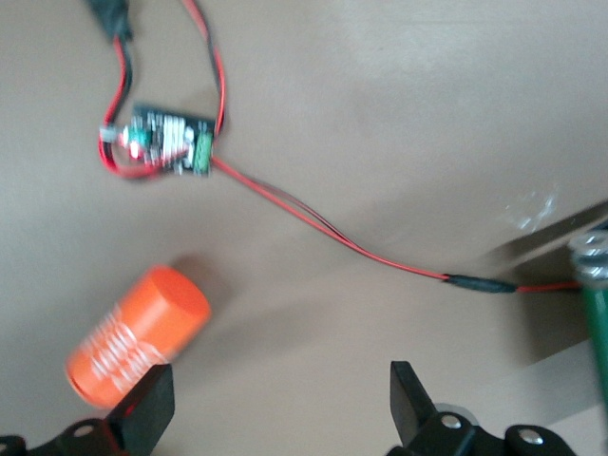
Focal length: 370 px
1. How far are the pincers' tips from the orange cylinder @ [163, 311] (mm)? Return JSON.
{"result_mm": 89}
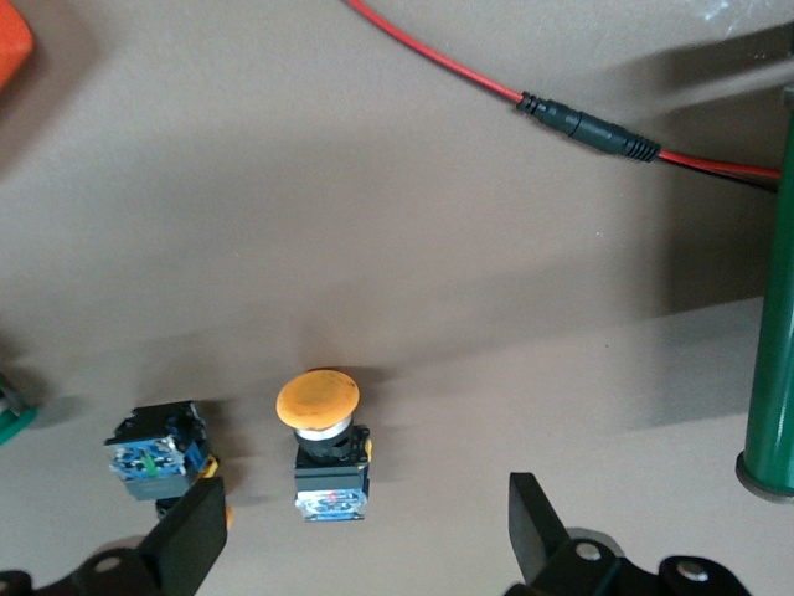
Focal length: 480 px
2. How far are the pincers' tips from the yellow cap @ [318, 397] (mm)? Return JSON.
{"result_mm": 69}
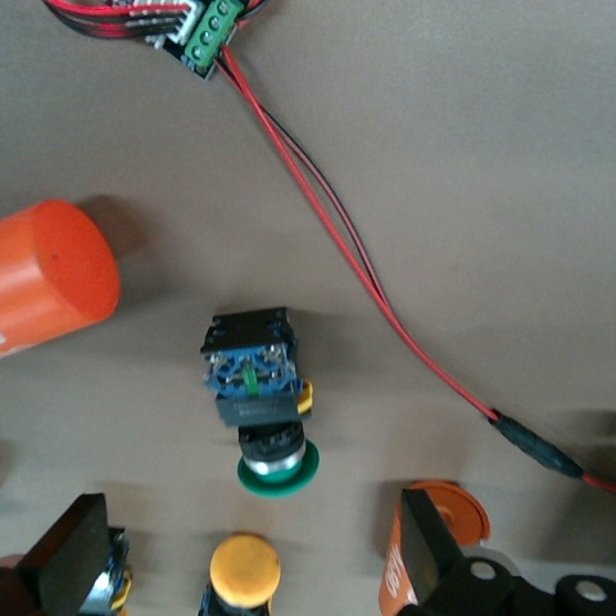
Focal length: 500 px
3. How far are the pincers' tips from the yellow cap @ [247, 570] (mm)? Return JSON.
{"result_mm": 131}
